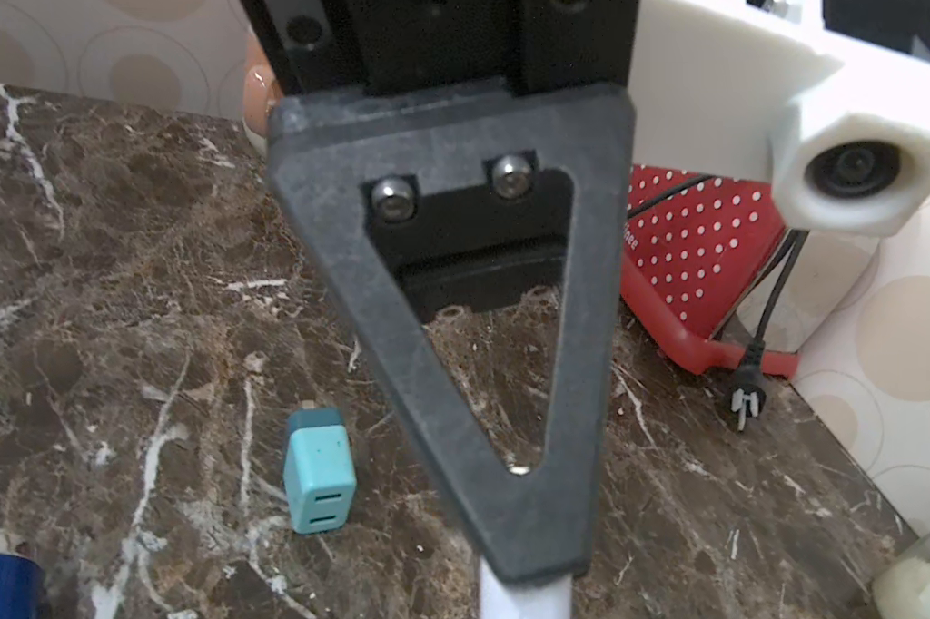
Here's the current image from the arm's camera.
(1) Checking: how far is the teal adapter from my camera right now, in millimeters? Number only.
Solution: 290
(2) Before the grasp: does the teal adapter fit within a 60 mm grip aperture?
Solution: yes
